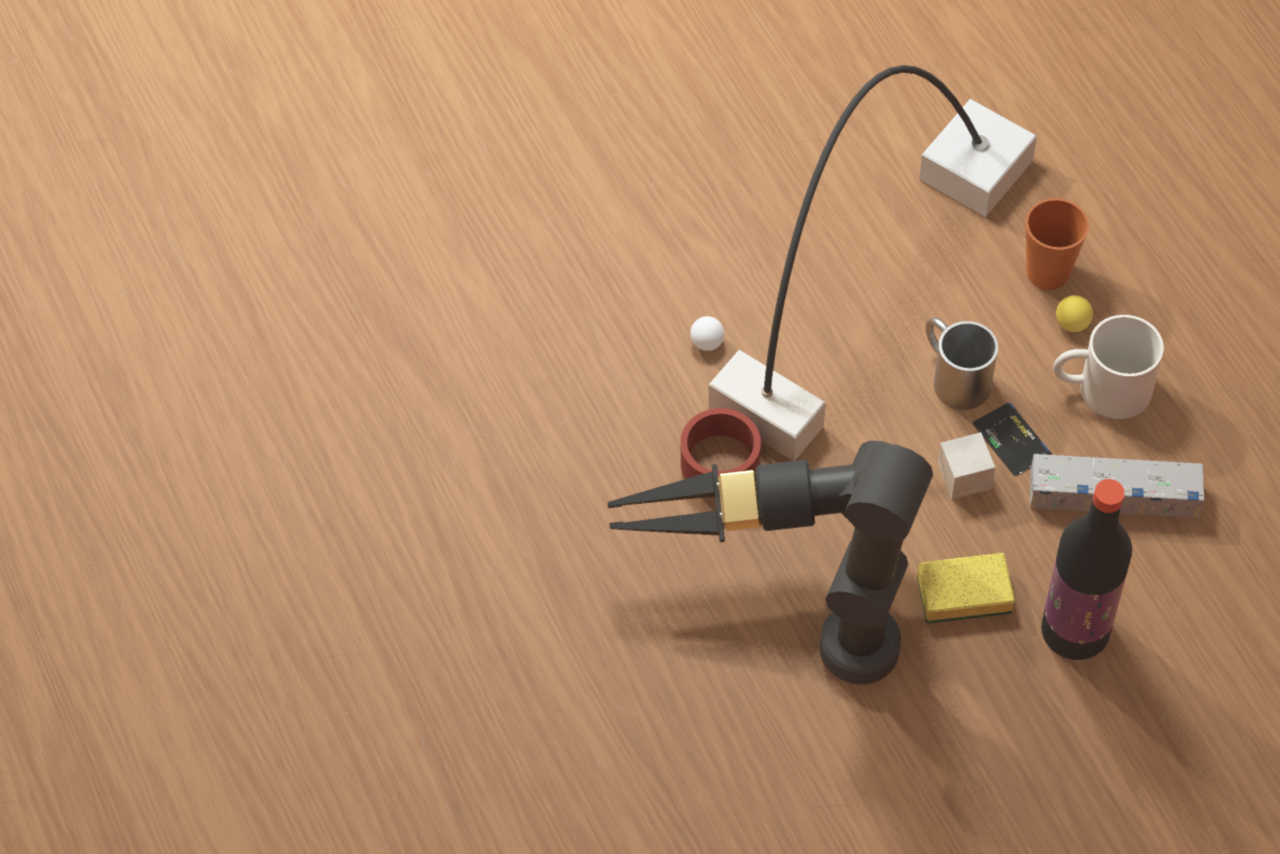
The cup at (x=1053, y=241) has a depth from the camera of 3.3 m.
From the viewpoint of this photo, the sponge at (x=965, y=588) is 3.1 m away.
From where the picture was taken, the spot at (x=222, y=265) is about 3.4 m away.
The spot at (x=973, y=402) appears at a camera distance of 3.2 m.
The camera is separated from the ball at (x=707, y=333) by 3.3 m.
The direct distance between the cup at (x=1053, y=241) and the ball at (x=707, y=333) works out to 0.4 m.
